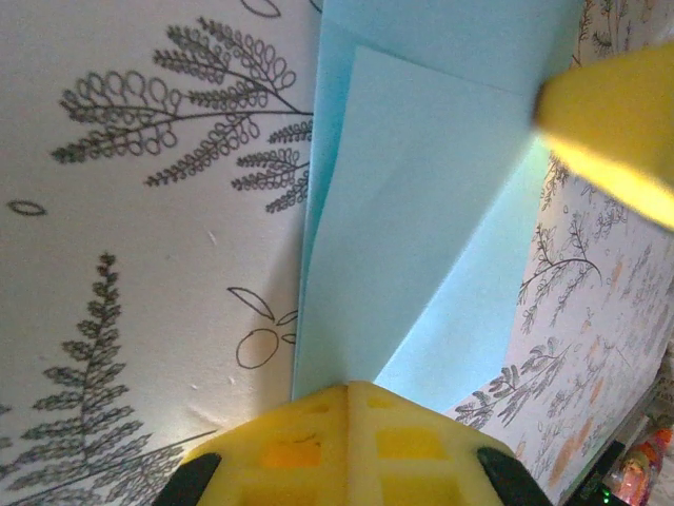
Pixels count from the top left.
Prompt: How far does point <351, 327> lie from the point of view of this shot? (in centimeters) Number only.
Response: 8.9

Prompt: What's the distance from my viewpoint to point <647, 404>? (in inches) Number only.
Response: 21.4

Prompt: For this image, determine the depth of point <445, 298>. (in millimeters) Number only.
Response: 112

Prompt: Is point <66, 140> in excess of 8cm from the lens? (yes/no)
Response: no

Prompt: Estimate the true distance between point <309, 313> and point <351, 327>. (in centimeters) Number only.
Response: 1.3

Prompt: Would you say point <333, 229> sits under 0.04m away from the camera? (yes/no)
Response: no

